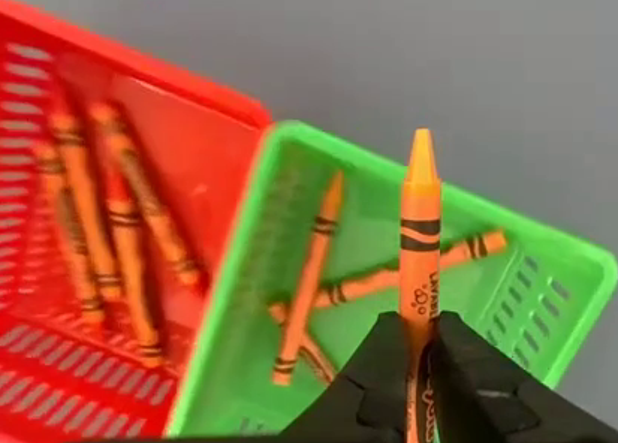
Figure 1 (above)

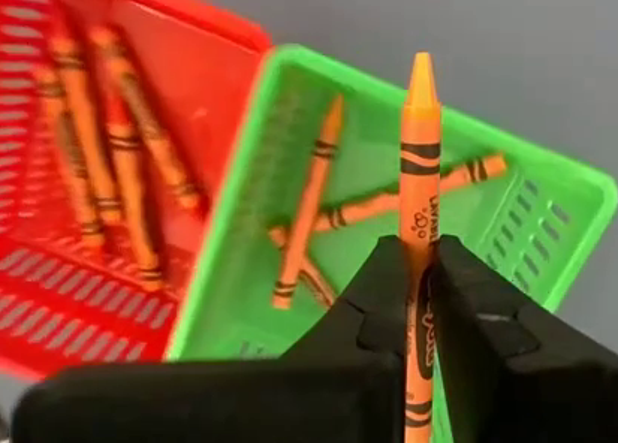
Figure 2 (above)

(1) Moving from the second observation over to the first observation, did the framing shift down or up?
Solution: up
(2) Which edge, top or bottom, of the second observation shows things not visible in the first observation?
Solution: bottom
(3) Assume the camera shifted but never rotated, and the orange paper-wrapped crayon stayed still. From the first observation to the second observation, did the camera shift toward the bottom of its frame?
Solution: yes
